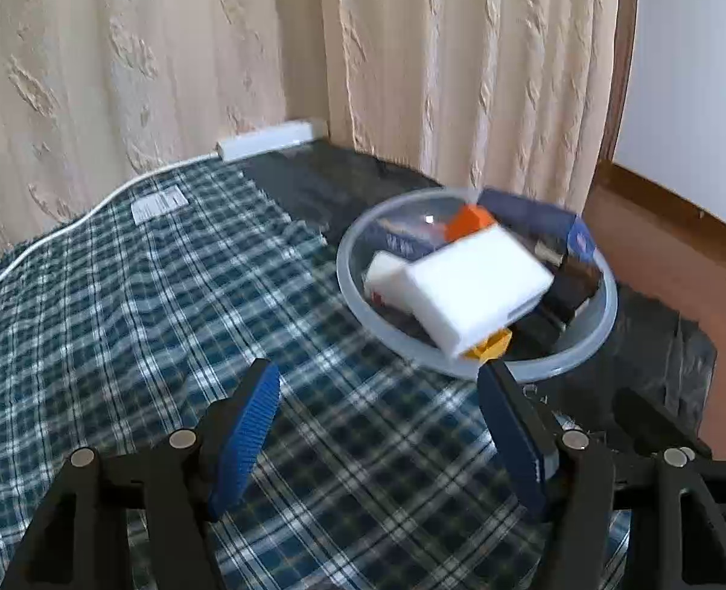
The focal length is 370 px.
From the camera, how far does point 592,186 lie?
205.5 cm

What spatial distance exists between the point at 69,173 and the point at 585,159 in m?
1.494

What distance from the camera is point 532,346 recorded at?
0.233 m

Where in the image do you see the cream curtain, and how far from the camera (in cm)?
[201,16], 37.6 cm

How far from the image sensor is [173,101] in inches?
17.16

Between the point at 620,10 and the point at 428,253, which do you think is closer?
the point at 428,253

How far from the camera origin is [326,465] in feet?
0.638

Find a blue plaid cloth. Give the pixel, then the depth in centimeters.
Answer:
(111,318), 27.9 centimeters

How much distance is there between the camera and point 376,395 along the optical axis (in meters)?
0.228

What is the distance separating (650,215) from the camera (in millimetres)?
1793

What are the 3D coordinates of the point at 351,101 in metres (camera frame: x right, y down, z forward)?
(-0.019, -0.284, 0.495)

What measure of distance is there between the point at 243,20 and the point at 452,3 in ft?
1.362

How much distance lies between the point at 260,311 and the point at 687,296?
75.38 inches

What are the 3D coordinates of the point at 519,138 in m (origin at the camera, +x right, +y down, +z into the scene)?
(0.417, -0.413, 0.863)

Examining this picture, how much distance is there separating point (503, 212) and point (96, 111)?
1.715 ft

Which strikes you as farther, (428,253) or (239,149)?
(239,149)

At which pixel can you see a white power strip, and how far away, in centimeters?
[274,140], 54.9 centimeters

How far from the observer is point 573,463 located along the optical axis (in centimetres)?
6.6

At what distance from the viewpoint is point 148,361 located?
24.6 centimetres

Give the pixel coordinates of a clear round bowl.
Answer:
(594, 342)

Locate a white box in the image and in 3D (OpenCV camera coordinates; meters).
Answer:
(473,294), at (0.064, 0.000, 0.208)

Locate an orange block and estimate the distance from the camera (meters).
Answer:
(470, 220), 0.262 meters

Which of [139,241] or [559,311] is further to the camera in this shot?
[139,241]
